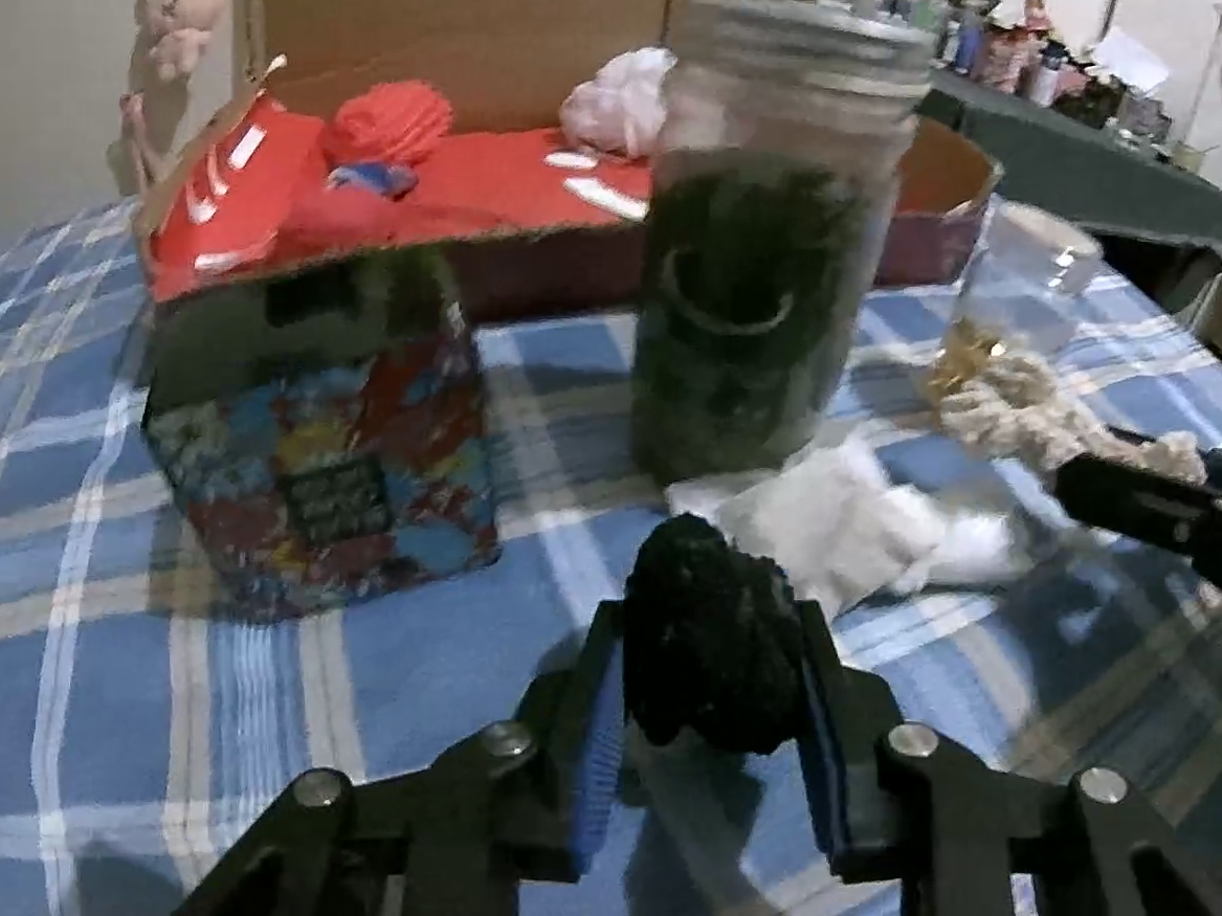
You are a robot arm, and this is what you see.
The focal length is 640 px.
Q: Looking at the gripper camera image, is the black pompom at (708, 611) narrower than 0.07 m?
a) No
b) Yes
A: b) Yes
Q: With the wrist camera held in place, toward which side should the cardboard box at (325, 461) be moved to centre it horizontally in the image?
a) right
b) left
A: a) right
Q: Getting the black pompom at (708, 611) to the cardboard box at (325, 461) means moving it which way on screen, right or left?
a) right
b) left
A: b) left
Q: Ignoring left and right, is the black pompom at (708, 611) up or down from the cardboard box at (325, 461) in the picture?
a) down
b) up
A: a) down
